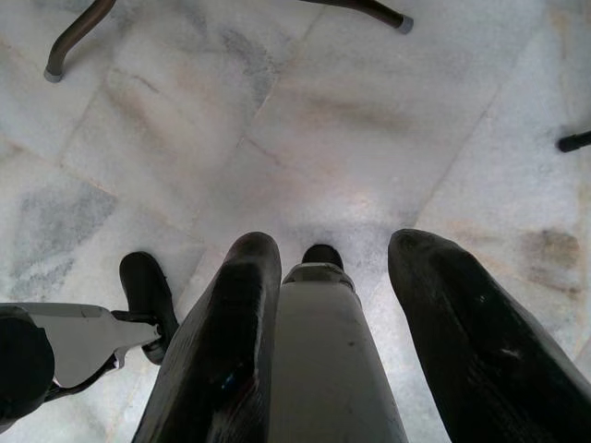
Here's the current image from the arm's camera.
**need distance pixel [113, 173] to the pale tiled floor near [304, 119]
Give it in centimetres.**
About 35.4cm.

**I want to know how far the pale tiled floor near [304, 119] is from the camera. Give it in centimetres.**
About 64.3cm.

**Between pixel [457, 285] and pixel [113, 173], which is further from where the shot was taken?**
That's pixel [113, 173].

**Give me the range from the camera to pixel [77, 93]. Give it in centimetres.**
Roughly 67.8cm.

